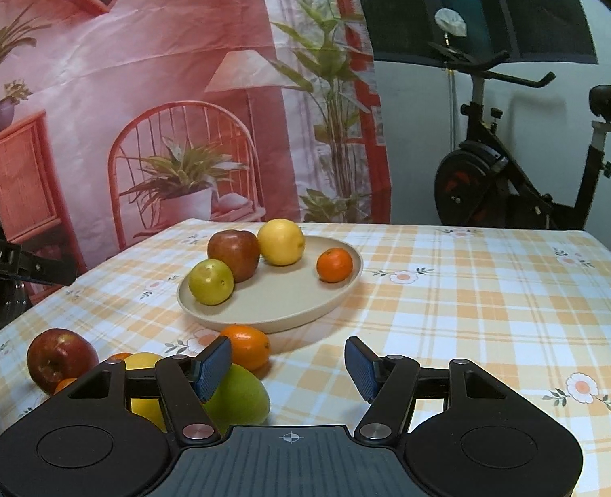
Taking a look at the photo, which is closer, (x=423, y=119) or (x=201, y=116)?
(x=201, y=116)

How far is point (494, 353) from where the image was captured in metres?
0.185

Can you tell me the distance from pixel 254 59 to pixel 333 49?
0.289 m

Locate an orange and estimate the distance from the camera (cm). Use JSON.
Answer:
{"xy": [247, 345], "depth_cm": 20.2}

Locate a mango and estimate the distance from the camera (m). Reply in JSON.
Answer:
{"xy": [241, 398], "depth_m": 0.127}

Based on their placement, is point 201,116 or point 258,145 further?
point 258,145

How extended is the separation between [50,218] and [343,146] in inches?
35.49

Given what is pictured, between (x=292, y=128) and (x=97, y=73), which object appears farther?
(x=292, y=128)

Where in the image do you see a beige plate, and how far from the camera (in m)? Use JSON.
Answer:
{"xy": [344, 291], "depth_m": 0.252}

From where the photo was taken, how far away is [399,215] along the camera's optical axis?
5.133ft

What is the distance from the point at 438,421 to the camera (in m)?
0.055

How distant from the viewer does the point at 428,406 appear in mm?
149

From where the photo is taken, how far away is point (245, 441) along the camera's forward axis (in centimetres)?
5.2

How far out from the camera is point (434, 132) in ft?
4.759

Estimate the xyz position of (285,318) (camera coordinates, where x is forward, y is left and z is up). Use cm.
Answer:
(23.0, 1.6, -5.4)

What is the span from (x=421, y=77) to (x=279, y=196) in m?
1.134

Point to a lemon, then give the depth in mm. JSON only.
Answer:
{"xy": [281, 242], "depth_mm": 350}

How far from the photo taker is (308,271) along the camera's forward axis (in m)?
0.348

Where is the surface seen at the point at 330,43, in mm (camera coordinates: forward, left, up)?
(831, -92, 680)

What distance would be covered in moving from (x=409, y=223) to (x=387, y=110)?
61.3 cm

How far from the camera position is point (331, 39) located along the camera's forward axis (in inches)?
32.62

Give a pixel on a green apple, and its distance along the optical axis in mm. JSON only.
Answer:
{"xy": [211, 281], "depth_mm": 288}

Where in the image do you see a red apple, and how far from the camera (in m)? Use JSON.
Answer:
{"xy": [237, 252], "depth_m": 0.322}
